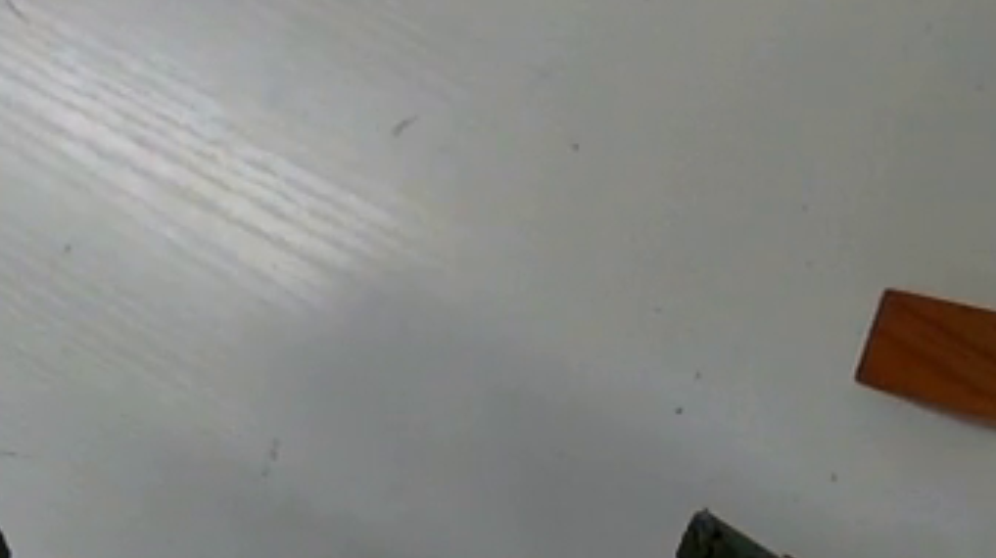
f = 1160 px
Q1. If the photo were rotated 180 degrees, which side would the reddish-brown block located at (976, 362) end up on, left or right?
Options: right | left
A1. left

Q2. If something struck the reddish-brown block located at (976, 362) on its left as seen in the photo, would the reddish-brown block located at (976, 362) move toward the middle or the edge of the frame?
Options: the edge | the middle
A2. the edge

